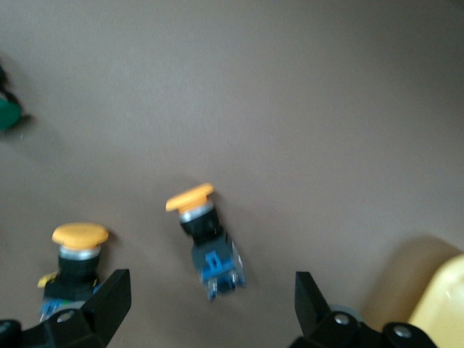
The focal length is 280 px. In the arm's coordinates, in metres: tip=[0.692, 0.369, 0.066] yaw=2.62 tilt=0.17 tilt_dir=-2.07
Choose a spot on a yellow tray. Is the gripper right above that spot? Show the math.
Yellow tray: pixel (438, 312)
Where the gripper would land: (218, 259)
Gap right in the image ≈ 0.185 m
Gap up in the image ≈ -0.055 m
Image right, in the arm's axes = (cos(yaw), sin(yaw)) = (cos(2.62), sin(2.62)) = (-0.867, 0.498)
Image up, in the arm's axes = (-sin(yaw), cos(yaw)) = (-0.498, -0.867)
Move = gap right × image right + gap up × image up = 0.185 × (-0.867, 0.498) + (-0.055) × (-0.498, -0.867) = (-0.133, 0.140) m
Goal = tip + move = (0.692, 0.369) + (-0.133, 0.140) = (0.559, 0.509) m
Distance to move = √((-0.133)² + 0.140²) = 0.193 m
Lined up (within 0.02 m)? 0.193 ≥ 0.02, so no
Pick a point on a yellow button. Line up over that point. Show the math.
Yellow button: pixel (81, 235)
Where the gripper would land: (218, 259)
Gap right in the image ≈ -0.106 m
Gap up in the image ≈ 0.016 m
Image right, in the arm's axes = (cos(yaw), sin(yaw)) = (cos(2.62), sin(2.62)) = (-0.867, 0.498)
Image up, in the arm's axes = (-sin(yaw), cos(yaw)) = (-0.498, -0.867)
Move = gap right × image right + gap up × image up = -0.106 × (-0.867, 0.498) + 0.016 × (-0.498, -0.867) = (0.084, -0.067) m
Goal = tip + move = (0.692, 0.369) + (0.084, -0.067) = (0.776, 0.302) m
Distance to move = √(0.084² + (-0.067)²) = 0.107 m
Lined up already (within 0.02 m)? 0.107 ≥ 0.02, so no
